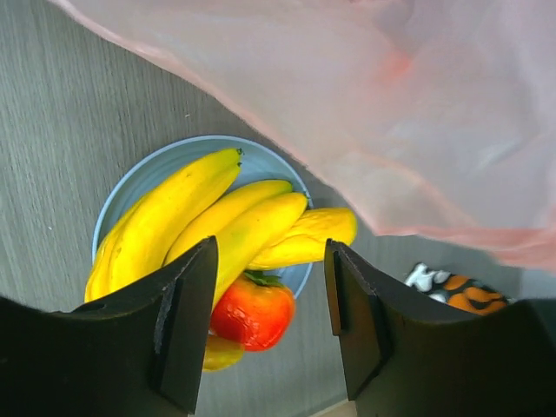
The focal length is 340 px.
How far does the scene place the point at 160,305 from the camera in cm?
8.0

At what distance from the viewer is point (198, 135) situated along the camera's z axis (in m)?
0.304

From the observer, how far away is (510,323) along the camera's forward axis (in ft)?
0.129

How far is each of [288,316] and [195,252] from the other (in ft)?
0.629

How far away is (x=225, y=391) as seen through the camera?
0.368 m

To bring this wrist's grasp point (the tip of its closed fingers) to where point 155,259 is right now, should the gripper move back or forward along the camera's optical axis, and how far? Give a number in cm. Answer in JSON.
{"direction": "forward", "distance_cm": 9.5}

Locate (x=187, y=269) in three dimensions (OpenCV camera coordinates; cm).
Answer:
(-2.8, 1.9, 10.5)

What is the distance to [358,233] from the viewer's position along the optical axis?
40.1 centimetres

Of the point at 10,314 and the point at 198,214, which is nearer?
the point at 10,314

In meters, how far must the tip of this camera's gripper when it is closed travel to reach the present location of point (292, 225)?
0.146

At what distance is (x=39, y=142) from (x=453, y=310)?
0.296m

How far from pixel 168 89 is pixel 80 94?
2.64 inches

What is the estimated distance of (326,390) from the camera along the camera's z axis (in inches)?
16.86

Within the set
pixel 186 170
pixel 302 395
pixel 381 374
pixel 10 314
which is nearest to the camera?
pixel 10 314

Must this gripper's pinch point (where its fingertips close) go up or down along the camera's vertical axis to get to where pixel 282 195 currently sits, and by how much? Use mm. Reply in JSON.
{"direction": "up", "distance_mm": 30}

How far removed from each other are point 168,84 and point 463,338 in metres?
0.294

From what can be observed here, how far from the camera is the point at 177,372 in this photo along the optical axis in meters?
0.093

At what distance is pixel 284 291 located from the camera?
29.9cm

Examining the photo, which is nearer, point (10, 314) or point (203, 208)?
point (10, 314)

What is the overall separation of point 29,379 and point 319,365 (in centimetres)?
41.7

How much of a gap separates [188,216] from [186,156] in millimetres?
61

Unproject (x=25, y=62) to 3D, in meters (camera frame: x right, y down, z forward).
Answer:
(-0.184, -0.105, 0.244)

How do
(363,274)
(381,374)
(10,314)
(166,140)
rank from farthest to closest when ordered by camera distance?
(166,140) → (363,274) → (381,374) → (10,314)

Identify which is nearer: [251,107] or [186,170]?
[186,170]

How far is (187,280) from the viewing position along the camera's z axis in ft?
0.329

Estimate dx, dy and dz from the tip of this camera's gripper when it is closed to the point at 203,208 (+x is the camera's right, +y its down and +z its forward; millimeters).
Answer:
(-59, -18, 128)

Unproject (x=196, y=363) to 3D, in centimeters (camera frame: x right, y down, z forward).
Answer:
(-2.8, 5.2, 11.3)
